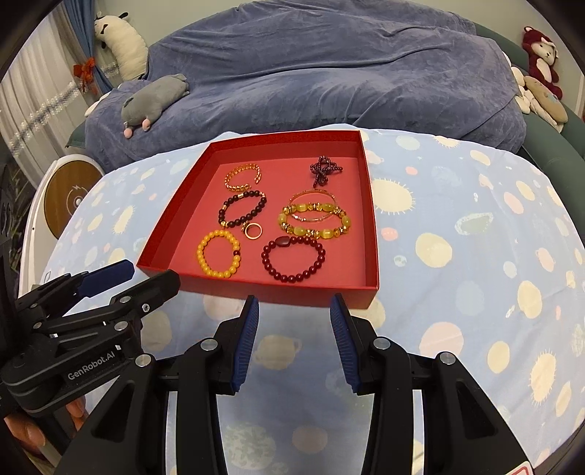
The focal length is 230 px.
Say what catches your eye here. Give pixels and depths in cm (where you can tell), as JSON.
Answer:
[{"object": "round wooden disc", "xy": [70, 194]}, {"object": "red box", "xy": [370, 219], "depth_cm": 20.5}, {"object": "ring", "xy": [253, 231]}, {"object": "orange bead bracelet", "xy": [219, 258]}]

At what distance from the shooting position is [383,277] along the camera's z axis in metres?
0.211

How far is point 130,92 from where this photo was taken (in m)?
0.869

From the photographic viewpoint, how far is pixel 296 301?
0.198m

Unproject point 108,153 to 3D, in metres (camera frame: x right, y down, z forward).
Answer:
(-0.998, -0.497, 0.840)

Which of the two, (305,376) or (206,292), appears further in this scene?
(206,292)

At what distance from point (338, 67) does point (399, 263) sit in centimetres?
106.6

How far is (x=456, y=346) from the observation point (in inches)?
6.16

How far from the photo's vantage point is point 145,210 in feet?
1.109

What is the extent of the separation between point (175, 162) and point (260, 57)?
89.1 centimetres

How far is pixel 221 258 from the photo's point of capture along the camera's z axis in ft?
0.825

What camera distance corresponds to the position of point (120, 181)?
0.444m

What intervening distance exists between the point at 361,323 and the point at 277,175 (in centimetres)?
27.4

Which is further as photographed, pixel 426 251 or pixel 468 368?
pixel 426 251

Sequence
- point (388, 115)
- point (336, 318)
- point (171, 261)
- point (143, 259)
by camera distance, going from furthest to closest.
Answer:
point (388, 115), point (171, 261), point (143, 259), point (336, 318)

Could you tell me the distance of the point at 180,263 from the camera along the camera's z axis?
25.7 cm

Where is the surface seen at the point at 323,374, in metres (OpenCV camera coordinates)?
(0.025, 0.109, 0.169)

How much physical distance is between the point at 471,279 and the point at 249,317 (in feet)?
0.753
